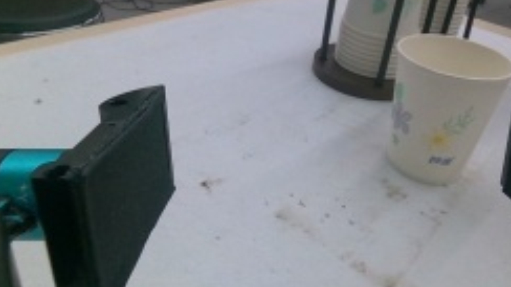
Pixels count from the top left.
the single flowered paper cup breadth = 0.060 m
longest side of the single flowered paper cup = 0.098 m
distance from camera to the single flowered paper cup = 0.264 m
